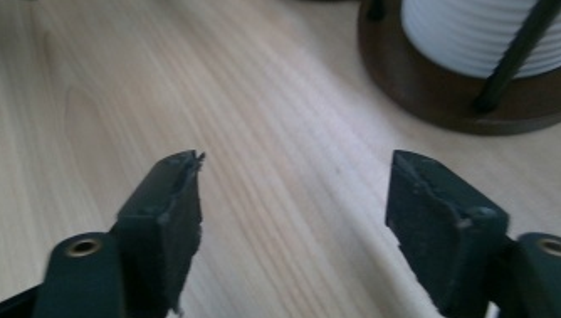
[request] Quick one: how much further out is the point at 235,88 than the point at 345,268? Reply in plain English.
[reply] The point at 235,88 is farther by 4.5 cm.
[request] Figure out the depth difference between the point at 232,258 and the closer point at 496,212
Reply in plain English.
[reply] 8.4 cm more distance.
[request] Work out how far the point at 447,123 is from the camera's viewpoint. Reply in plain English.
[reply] Roughly 15.2 cm from the viewpoint.
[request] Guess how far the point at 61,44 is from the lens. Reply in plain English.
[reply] Its depth is about 23.1 cm.
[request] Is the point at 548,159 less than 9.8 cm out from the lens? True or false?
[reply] False.
